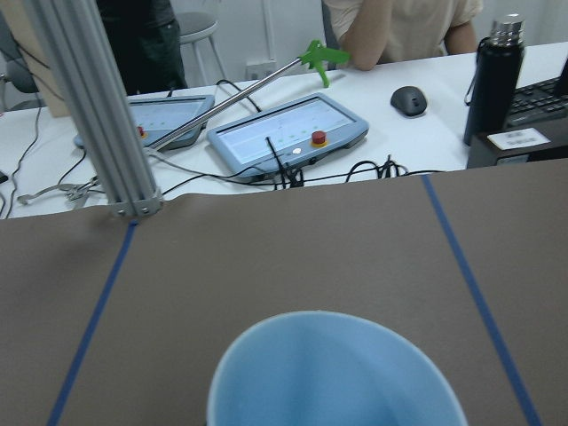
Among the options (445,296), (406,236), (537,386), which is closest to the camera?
(537,386)

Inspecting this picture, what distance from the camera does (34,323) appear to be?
17.56 inches

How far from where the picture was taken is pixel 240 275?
46.7cm

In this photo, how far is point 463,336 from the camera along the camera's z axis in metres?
0.38

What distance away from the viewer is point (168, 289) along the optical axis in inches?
18.22

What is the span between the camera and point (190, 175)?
0.82 metres

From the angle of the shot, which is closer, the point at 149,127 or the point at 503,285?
the point at 503,285

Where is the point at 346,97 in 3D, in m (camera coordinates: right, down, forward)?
(0.154, -0.283, 1.012)

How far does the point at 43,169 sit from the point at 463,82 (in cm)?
100.3

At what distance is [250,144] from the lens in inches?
33.00

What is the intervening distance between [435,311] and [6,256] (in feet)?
1.75

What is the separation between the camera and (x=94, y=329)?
0.43 m

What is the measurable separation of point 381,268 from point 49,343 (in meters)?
0.36

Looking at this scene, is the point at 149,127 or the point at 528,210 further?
the point at 149,127

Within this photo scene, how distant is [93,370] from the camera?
393 mm

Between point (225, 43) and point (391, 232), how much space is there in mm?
1892

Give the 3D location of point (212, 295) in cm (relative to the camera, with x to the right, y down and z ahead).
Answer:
(-7.8, 9.2, 44.7)

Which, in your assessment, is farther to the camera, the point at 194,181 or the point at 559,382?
the point at 194,181

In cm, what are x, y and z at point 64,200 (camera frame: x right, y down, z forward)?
(-43.8, -2.3, 81.5)

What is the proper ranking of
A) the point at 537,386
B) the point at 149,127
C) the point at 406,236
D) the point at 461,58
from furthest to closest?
the point at 461,58 → the point at 149,127 → the point at 406,236 → the point at 537,386

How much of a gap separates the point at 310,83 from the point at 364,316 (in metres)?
0.81

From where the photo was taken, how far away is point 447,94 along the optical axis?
3.157ft

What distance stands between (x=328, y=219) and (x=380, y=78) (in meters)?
0.68
